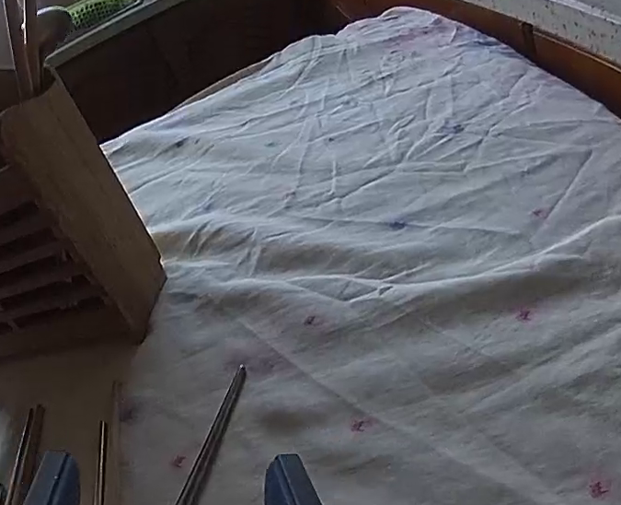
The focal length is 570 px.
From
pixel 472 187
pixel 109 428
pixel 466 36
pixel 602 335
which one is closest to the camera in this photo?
pixel 602 335

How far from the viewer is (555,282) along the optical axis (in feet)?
0.70

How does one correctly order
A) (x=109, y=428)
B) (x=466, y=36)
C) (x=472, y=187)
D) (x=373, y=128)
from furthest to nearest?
(x=466, y=36), (x=373, y=128), (x=472, y=187), (x=109, y=428)

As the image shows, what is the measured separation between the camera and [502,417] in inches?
7.03

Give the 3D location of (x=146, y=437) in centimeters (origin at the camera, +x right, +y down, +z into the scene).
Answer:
(-6.7, 7.7, 22.1)

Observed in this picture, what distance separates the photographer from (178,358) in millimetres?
255

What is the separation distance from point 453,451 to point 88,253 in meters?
0.18

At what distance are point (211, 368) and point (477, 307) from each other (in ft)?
0.38

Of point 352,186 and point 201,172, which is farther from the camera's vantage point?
point 201,172

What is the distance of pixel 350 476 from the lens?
0.18 m

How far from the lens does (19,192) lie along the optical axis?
0.731 ft

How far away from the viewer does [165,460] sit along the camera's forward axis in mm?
208

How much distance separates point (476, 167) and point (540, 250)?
0.08 m

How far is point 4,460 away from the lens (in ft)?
0.76

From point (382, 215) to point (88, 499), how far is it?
19.4 cm

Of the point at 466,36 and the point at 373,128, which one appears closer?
the point at 373,128

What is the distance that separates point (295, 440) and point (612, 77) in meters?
0.29

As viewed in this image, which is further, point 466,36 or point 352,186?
point 466,36

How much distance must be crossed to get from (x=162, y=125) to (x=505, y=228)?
357 millimetres

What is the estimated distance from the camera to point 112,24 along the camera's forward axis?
111.2 centimetres

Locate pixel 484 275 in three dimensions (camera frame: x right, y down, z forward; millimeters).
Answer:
(73, 8, 229)

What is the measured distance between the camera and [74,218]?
244 millimetres

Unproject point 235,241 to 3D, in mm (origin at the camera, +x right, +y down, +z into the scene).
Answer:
(-41, -6, 311)
